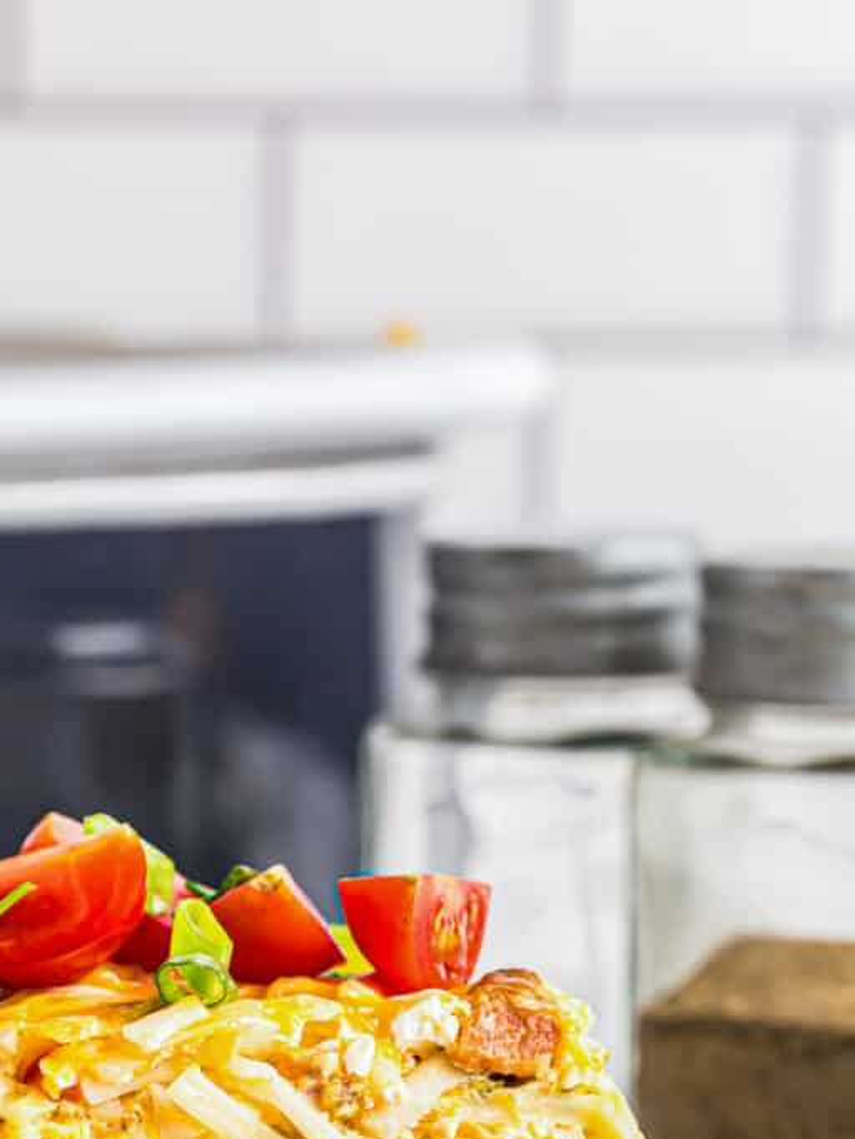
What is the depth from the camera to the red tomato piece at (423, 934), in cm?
87.9
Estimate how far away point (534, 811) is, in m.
1.179
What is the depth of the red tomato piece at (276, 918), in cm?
88.6
